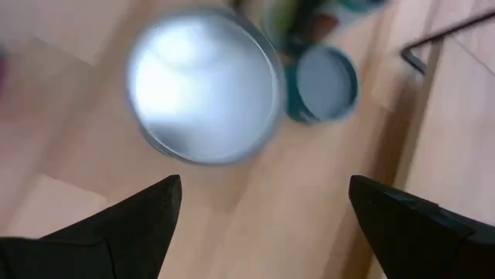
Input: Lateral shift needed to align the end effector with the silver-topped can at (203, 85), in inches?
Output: left 1.2 in
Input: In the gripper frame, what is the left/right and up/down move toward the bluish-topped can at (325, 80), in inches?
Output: right 2.2 in; up 1.1 in
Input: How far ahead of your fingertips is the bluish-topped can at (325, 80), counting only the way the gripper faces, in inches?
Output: 4.8 in
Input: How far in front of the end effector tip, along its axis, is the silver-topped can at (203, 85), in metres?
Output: 0.022 m
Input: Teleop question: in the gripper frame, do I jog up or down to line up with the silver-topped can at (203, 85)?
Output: up
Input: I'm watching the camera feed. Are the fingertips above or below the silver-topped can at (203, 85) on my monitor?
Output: below
